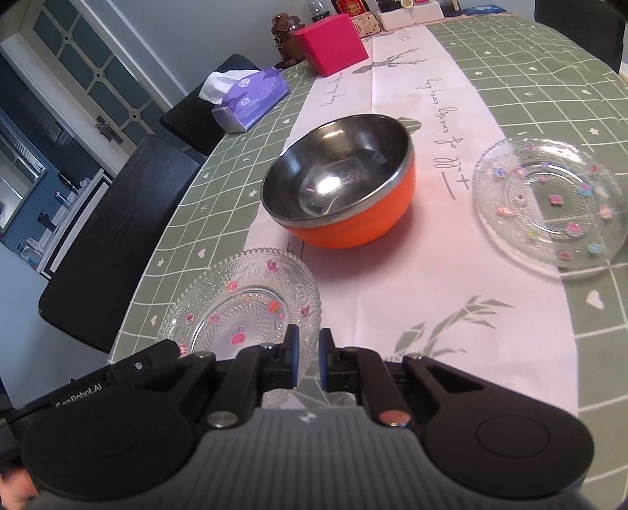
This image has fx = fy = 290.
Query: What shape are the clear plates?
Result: Round
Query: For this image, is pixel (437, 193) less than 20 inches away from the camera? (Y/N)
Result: Y.
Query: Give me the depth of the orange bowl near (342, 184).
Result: Roughly 9.8 inches.
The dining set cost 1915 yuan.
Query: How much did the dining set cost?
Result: The dining set cost 1915 yuan.
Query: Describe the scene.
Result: A black gripper reaches over a dining table covered with a green and white grid-patterned cloth and a pale pink strip down the middle. A shiny metal bowl with an orange outside sits between two clear plates with colorful decorations. Further back are a purple tissue pack, a bright pink box and some small items, with black chairs beside the table.
